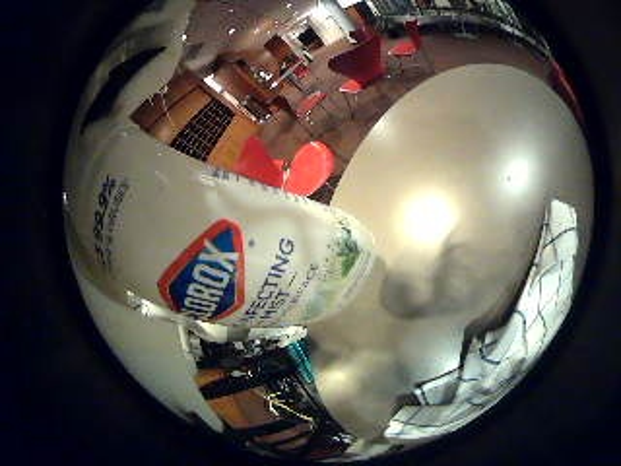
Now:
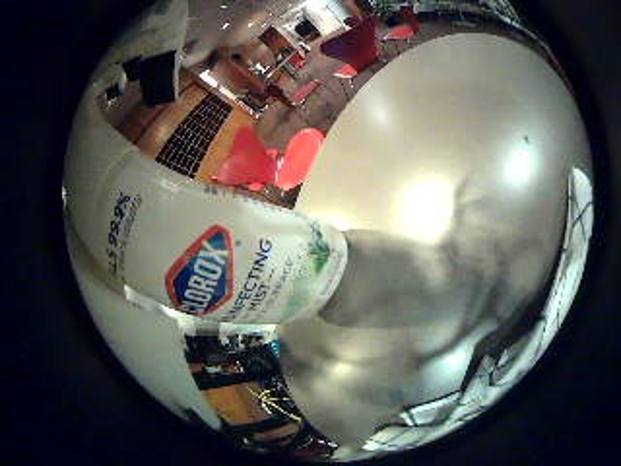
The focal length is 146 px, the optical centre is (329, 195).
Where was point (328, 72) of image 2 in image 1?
[331, 84]
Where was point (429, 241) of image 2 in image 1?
[429, 256]
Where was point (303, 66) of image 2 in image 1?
[307, 77]
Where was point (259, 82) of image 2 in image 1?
[264, 91]
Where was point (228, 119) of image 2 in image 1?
[231, 125]
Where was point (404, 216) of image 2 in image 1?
[412, 238]
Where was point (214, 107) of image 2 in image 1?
[217, 113]
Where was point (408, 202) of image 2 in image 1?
[415, 228]
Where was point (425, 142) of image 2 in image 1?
[429, 181]
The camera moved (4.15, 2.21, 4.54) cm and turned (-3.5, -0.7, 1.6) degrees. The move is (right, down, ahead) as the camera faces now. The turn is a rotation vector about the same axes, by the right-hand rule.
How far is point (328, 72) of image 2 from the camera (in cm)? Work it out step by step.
Match in image 1: (331, 84)
Lens distortion: too large to triangulate
Estimated depth ≈ 243.4 cm
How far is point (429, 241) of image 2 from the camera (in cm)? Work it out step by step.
Match in image 1: (429, 256)
Lens distortion: too large to triangulate
Estimated depth ≈ 10.2 cm
